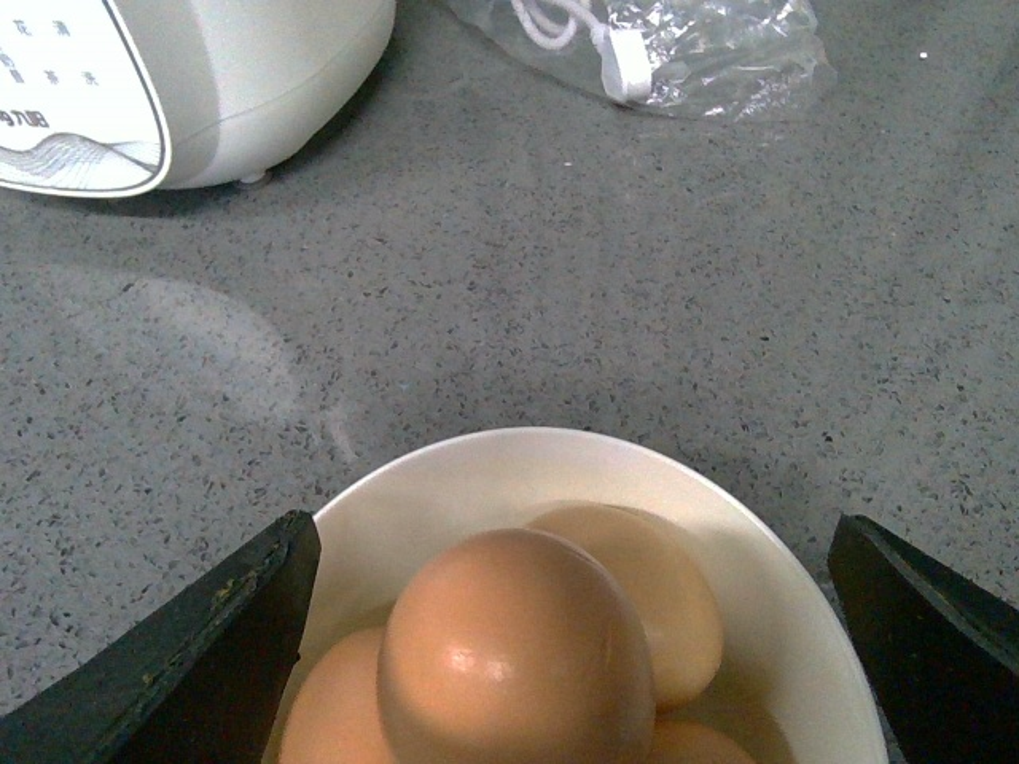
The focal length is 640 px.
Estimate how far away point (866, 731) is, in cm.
10.1
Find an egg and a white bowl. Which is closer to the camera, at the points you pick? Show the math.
Egg: at (515, 661), depth ≈ 7.7 cm
White bowl: at (790, 693), depth ≈ 11.7 cm
Compare the depths: 7.7 < 11.7
Closer to the camera: egg
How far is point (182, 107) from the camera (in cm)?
22.8
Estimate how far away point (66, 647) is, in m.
0.167
